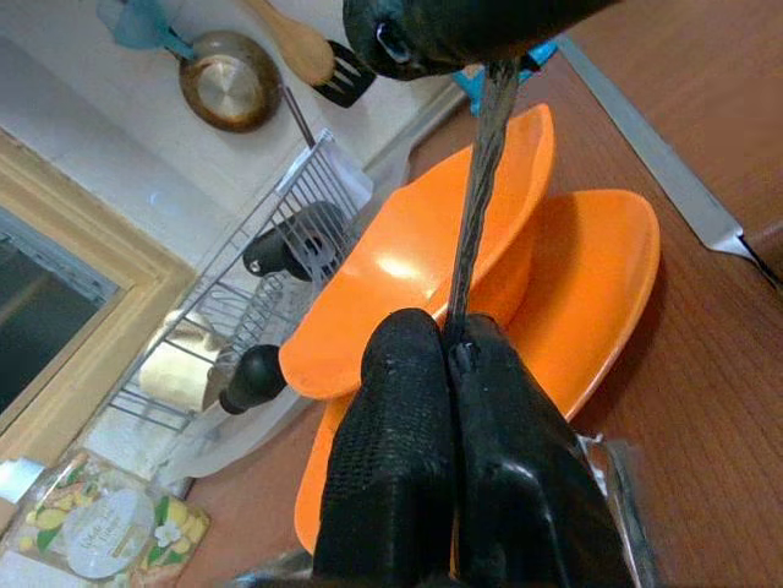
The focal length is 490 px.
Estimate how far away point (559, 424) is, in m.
0.064
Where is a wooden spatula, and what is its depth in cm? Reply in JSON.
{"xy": [327, 66], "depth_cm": 66.4}
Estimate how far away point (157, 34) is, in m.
0.668
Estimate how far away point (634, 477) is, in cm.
16.2
